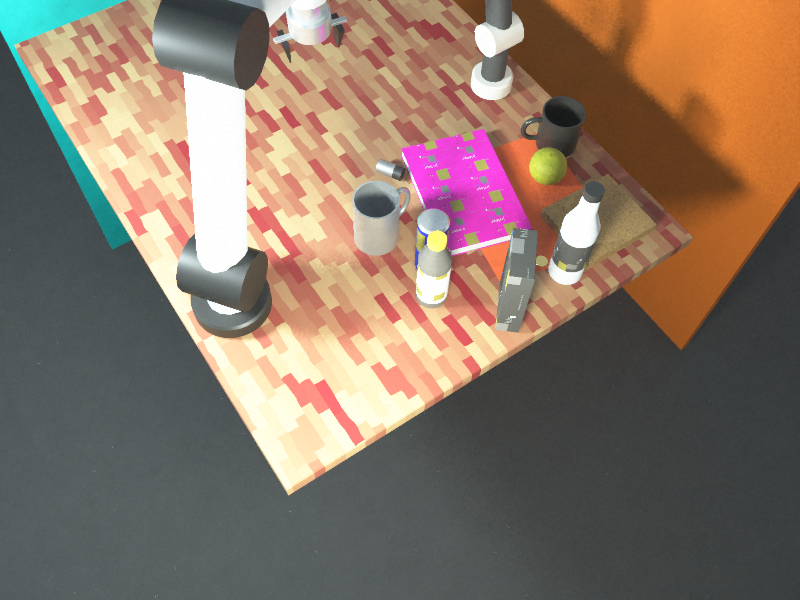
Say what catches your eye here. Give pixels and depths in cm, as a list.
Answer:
- bottle (577,237): 131.2 cm

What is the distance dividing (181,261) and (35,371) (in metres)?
1.104

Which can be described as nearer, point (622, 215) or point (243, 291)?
point (243, 291)

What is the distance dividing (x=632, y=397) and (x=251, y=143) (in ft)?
3.918

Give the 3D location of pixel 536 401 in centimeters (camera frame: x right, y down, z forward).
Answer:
(35.4, 26.3, 213.6)

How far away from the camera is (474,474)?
203.5 centimetres

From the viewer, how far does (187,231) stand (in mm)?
1472

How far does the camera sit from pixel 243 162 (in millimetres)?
1151

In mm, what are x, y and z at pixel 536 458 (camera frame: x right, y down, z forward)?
(341, 396, 2059)

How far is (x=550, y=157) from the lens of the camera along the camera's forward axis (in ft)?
4.898

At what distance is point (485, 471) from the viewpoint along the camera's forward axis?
2.039m

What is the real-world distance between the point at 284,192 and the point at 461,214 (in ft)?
1.082

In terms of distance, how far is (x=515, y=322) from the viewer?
135.4cm

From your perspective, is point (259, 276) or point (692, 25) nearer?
point (259, 276)

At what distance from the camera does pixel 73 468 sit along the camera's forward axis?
6.632 ft

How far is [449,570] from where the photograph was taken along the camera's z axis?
6.292 feet

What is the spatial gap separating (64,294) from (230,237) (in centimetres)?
125.1
